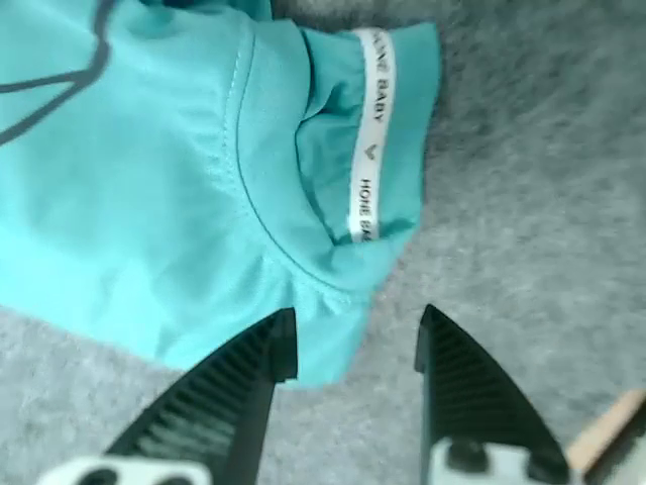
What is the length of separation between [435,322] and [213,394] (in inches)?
2.39

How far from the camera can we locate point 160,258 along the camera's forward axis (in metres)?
0.15

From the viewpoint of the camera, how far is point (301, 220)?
0.505 ft

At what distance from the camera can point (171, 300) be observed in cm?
15.2

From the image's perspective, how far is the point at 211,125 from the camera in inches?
5.51

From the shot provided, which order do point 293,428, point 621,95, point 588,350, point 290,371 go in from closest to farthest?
1. point 290,371
2. point 621,95
3. point 588,350
4. point 293,428

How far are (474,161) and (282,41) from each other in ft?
0.26

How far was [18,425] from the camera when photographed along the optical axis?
8.96 inches

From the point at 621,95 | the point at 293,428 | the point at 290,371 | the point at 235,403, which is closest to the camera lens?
the point at 235,403

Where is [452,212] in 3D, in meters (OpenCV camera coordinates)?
(0.049, -0.011, 0.169)

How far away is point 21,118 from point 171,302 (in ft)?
0.23

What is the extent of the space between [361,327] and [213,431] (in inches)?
3.62

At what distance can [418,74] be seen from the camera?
142mm

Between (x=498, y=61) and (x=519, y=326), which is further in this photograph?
(x=519, y=326)

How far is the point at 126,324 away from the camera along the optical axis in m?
0.16

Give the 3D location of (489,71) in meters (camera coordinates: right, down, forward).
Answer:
(0.056, -0.058, 0.153)

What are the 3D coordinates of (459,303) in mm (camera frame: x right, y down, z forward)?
(55, 24, 180)

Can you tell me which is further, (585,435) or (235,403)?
(585,435)

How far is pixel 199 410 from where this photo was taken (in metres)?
0.09

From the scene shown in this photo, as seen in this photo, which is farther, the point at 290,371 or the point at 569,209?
the point at 569,209

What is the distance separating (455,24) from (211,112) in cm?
8.5

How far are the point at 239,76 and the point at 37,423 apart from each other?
0.20 m

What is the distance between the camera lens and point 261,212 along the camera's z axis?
153mm
